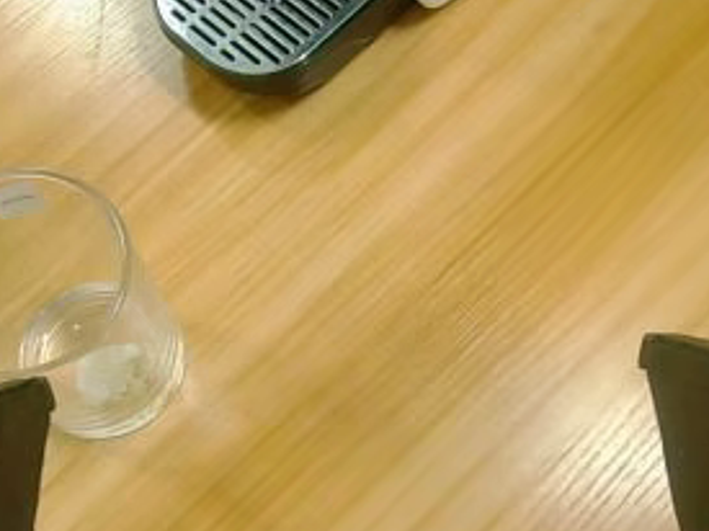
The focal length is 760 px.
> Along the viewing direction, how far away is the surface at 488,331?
Estimated at 31.6 centimetres.
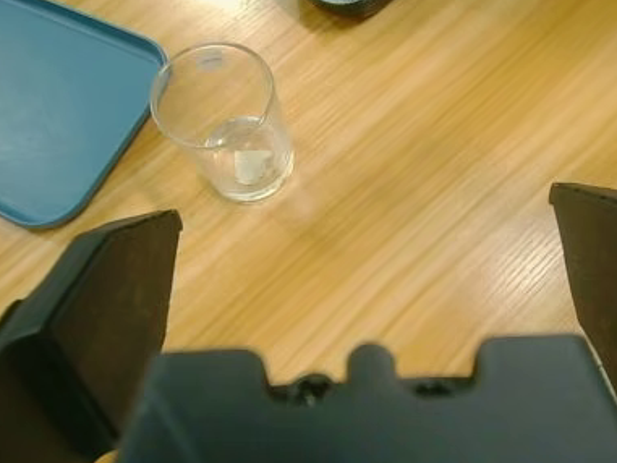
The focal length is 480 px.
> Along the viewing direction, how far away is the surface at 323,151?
Estimated at 35.8 centimetres.
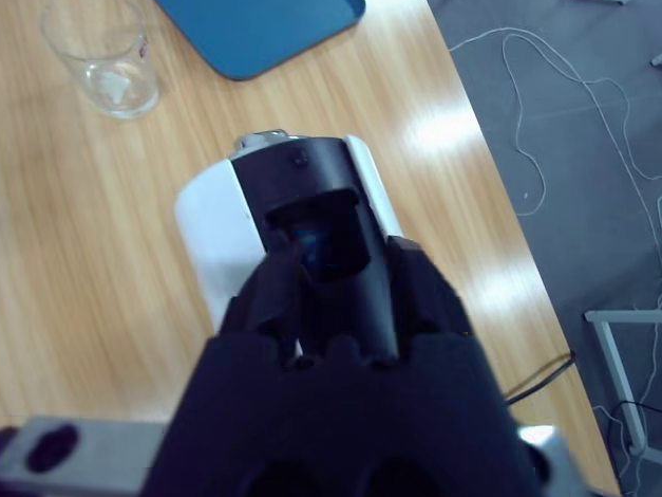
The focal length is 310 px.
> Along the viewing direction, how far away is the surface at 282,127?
Estimated at 37.0 centimetres.
